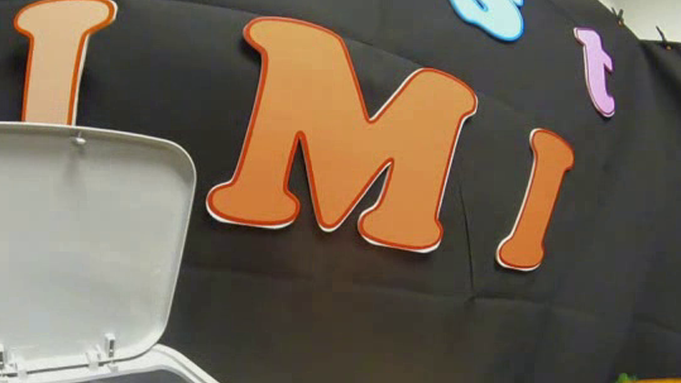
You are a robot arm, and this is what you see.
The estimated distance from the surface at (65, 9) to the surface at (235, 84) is 24.3 centimetres.
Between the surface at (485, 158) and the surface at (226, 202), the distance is 44.0 centimetres.
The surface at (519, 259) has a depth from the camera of 74.7 centimetres.
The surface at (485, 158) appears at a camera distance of 67.5 centimetres.
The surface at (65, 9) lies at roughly 36.8 centimetres from the camera.
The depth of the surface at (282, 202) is 52.9 centimetres.
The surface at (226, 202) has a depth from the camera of 49.9 centimetres.
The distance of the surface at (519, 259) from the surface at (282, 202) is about 50.0 centimetres.
